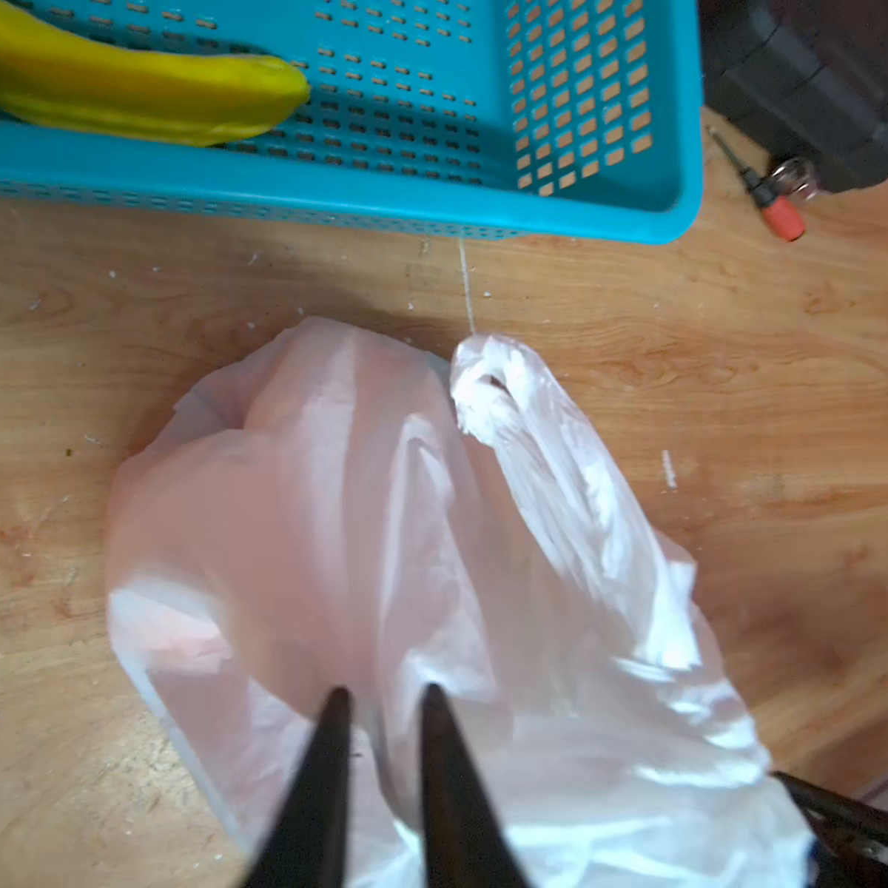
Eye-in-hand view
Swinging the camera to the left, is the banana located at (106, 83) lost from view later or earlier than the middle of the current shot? later
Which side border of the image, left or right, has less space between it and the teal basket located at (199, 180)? left
